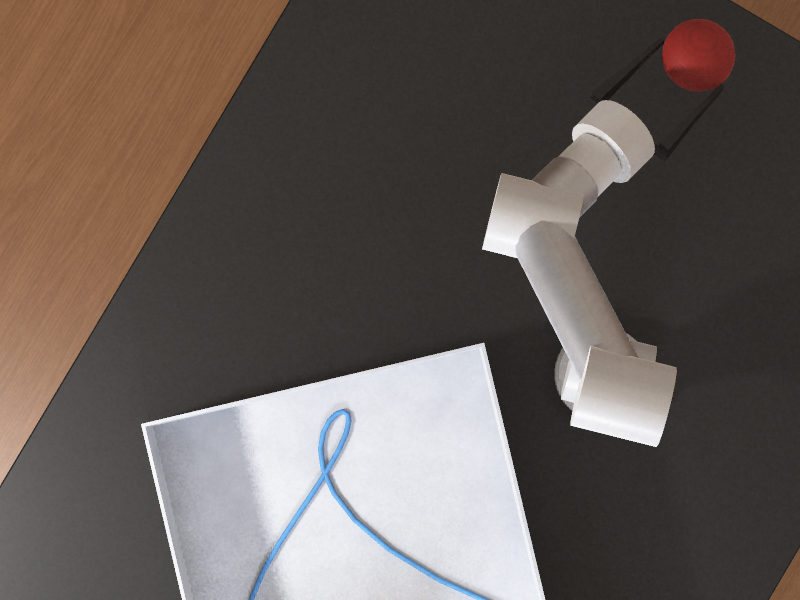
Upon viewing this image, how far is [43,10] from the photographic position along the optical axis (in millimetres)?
4808

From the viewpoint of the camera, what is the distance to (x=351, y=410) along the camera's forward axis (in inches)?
152.79

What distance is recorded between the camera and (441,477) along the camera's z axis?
3.88 m

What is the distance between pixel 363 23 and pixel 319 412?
460mm

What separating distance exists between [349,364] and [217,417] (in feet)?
0.55

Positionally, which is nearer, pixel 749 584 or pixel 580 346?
pixel 580 346

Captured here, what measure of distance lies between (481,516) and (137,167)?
3.706 ft

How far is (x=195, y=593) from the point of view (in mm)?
3874

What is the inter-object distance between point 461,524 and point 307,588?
0.20 metres

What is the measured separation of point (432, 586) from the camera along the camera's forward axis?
12.710ft

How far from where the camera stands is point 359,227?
12.766 feet

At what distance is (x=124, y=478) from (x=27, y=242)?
985mm

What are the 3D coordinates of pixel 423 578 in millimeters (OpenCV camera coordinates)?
(27, 325, 3874)

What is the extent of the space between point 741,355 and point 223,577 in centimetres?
65.9

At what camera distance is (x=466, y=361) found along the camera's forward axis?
12.739ft

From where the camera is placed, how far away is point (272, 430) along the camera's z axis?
388.0 centimetres

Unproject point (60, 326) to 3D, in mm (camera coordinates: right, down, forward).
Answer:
(-490, 38, 4793)

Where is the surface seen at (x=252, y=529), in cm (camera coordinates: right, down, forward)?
(-17.2, 26.8, 387.6)

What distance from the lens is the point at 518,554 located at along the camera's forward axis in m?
3.88

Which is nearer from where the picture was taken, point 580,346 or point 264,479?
point 580,346
